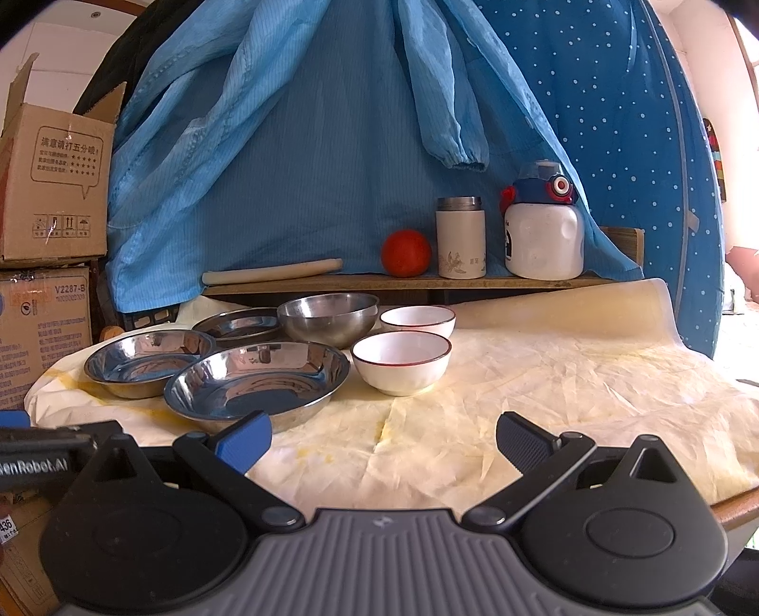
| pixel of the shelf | (403, 285) |
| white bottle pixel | (543, 237) |
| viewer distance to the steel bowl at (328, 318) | 38.5 centimetres |
